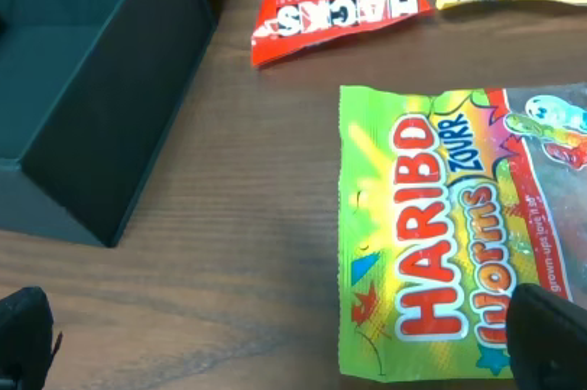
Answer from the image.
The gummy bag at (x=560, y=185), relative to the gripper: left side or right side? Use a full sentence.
Compared with the jaws, the gummy bag at (x=560, y=185) is off to the right.
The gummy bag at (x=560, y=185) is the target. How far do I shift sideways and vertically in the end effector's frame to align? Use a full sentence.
Aligning the claw with the gummy bag at (x=560, y=185) in the tool frame takes 11.9 cm to the right and 2.1 cm down.
